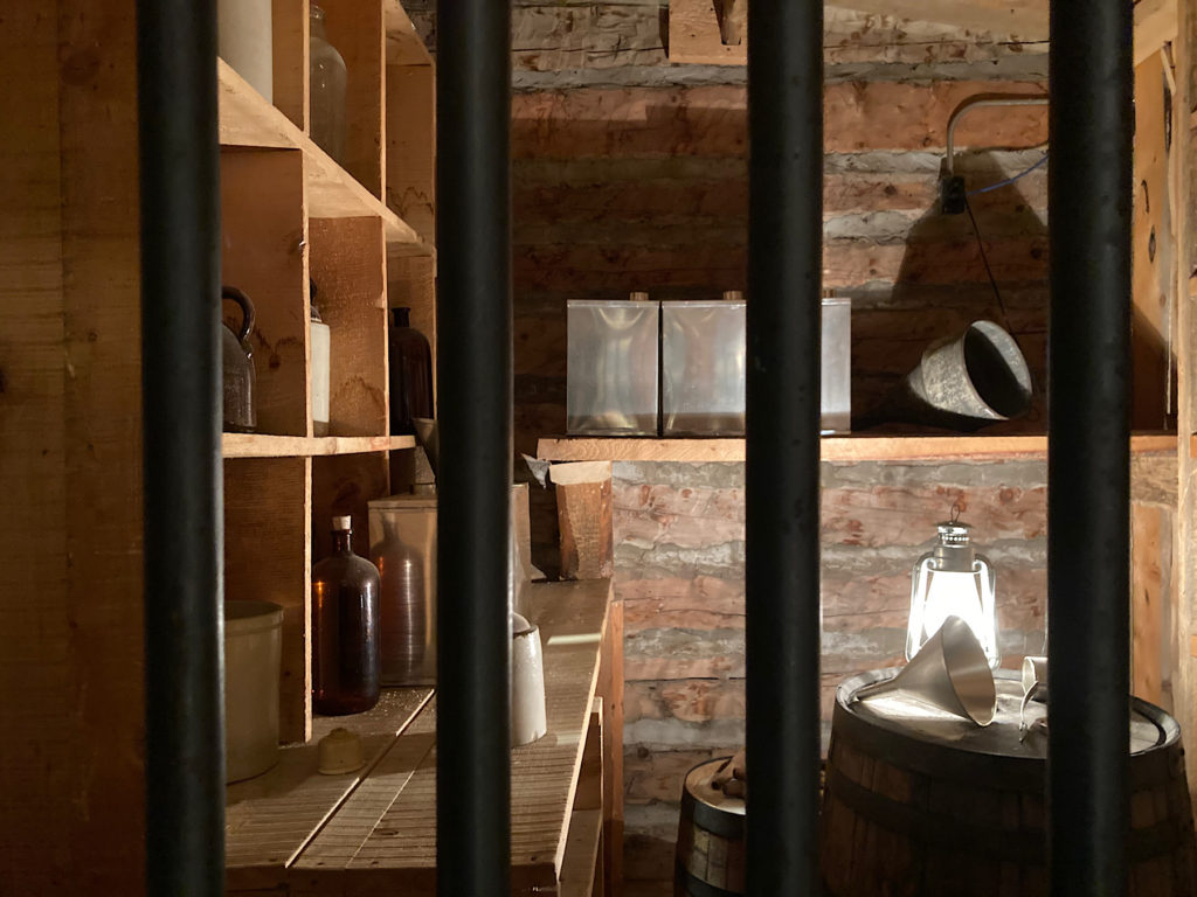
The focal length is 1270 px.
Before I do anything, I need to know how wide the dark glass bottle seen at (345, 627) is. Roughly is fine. Roughly 0.1 metres.
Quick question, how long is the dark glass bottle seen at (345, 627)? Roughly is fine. Roughly 0.3 metres.
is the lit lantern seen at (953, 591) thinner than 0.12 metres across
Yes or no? No.
